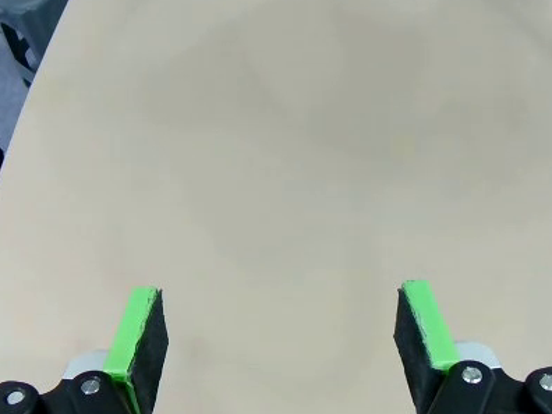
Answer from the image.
The photo places the spot at column 370, row 149 at a depth of 42.1 cm.
The depth of the spot at column 397, row 400 minus the depth of the spot at column 138, row 381 comes out to 23.1 cm.
Of the spot at column 42, row 142 and the spot at column 280, row 301, the one sitting further away is the spot at column 42, row 142.
Relative to the camera, the spot at column 112, row 194 sits at a depth of 41.2 cm.
In this image, the depth of the spot at column 243, row 84 is roughly 45.3 cm.
